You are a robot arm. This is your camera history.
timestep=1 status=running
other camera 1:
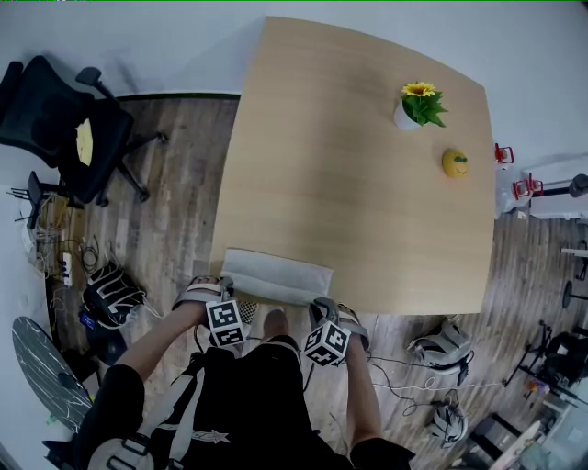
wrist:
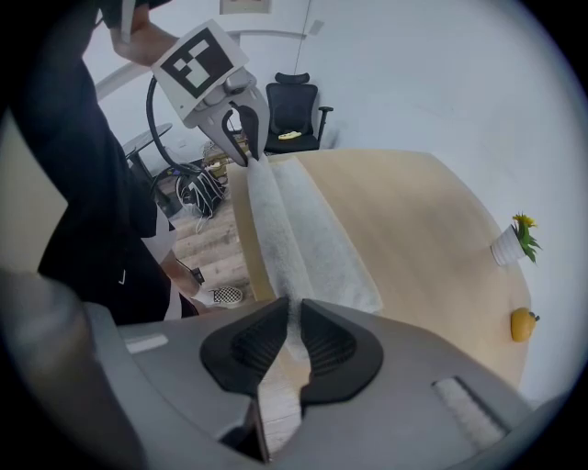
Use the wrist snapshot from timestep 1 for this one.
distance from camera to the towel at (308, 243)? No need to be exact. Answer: Close to 17 centimetres.
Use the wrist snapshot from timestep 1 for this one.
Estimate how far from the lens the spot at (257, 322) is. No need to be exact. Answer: It's about 7 centimetres away.
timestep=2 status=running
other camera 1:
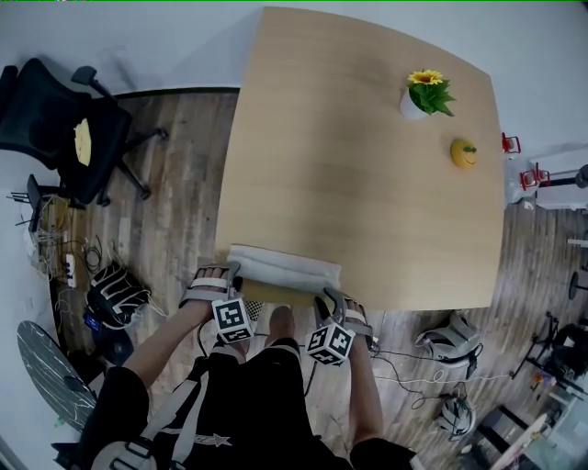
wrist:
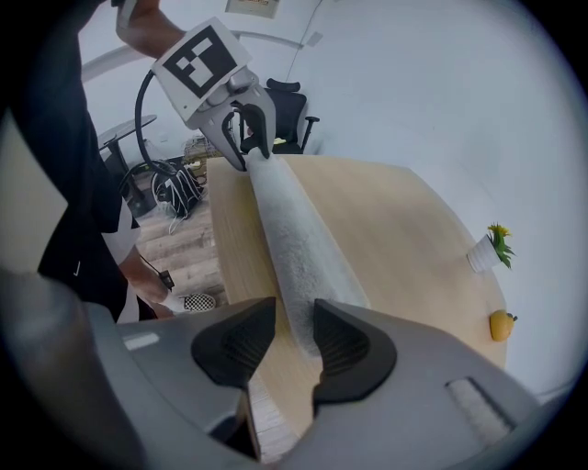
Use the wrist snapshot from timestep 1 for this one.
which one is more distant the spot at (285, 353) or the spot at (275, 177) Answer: The spot at (275, 177) is deeper.
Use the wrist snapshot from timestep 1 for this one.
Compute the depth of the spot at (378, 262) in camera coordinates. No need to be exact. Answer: It's 16 centimetres away.
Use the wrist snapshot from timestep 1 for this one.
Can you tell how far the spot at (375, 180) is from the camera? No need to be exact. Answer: It's 27 centimetres away.
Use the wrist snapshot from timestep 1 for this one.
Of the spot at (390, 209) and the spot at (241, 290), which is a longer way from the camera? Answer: The spot at (241, 290) is deeper.
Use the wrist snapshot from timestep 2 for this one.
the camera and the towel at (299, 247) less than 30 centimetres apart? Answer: Yes.
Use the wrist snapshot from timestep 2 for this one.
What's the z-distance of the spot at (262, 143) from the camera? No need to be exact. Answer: Depth: 19 centimetres.
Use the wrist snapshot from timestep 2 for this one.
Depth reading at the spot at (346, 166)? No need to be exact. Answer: 35 centimetres or so.
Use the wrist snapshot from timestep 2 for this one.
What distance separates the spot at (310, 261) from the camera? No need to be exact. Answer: That's 13 centimetres.
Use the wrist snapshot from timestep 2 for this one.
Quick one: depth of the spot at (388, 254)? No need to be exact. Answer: 19 centimetres.
